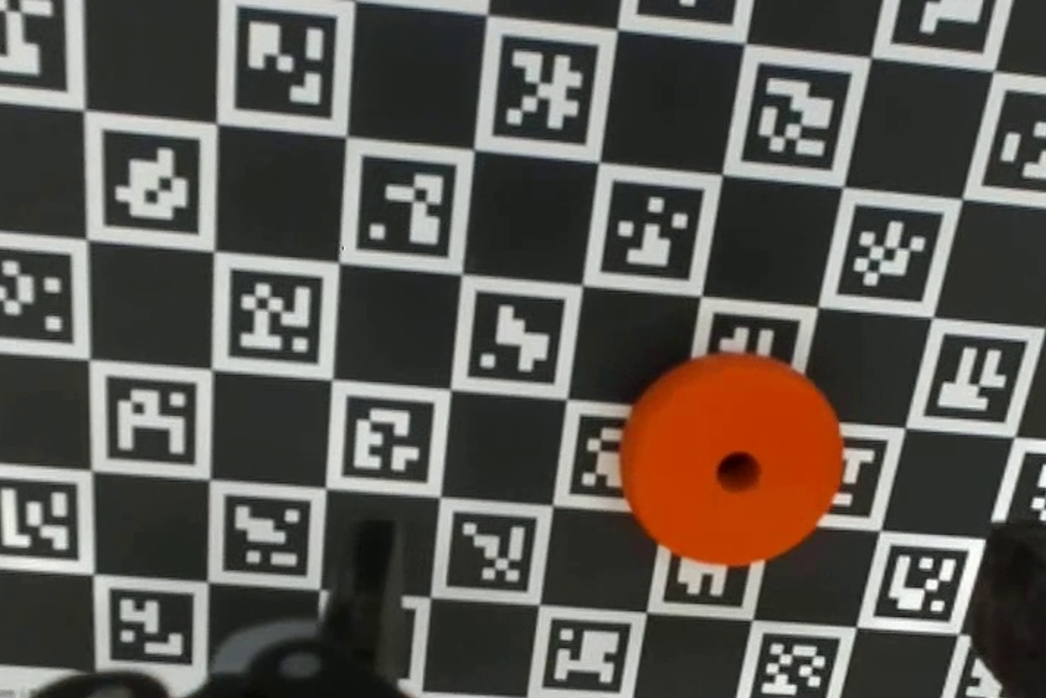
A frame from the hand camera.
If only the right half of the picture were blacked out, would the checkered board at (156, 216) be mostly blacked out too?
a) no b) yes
a
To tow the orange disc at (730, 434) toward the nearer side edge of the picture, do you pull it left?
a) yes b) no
b
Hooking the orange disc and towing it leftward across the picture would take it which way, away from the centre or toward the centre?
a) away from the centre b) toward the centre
b
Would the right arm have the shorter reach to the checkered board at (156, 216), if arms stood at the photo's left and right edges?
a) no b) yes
a
